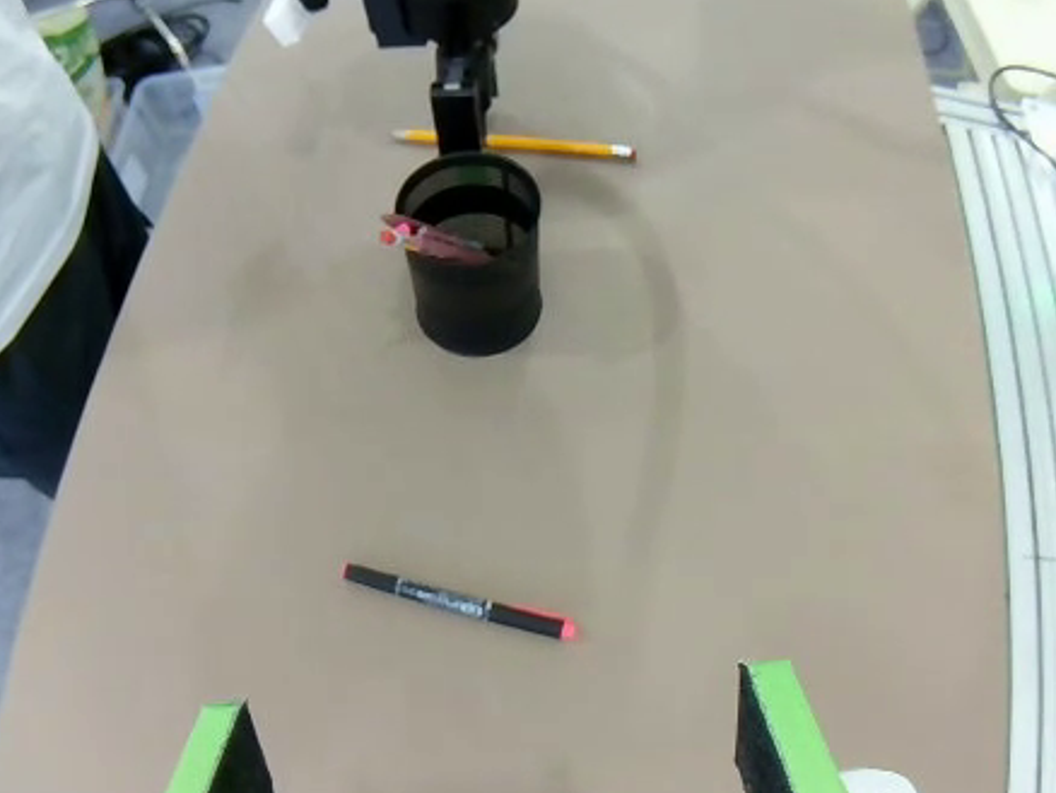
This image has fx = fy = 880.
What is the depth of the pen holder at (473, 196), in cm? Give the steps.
Real size ~ 12.5 cm
Edge pixels: (466, 152), (471, 355)
Size in the image = sqrt((471 - 466)**2 + (355 - 152)**2) = 203 px
Distance = focal length * real size / size in the image = 880 * 12.5 / 203 = 54.2 cm
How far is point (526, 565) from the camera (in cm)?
49.6
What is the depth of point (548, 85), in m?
0.644
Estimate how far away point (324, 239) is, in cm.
59.6
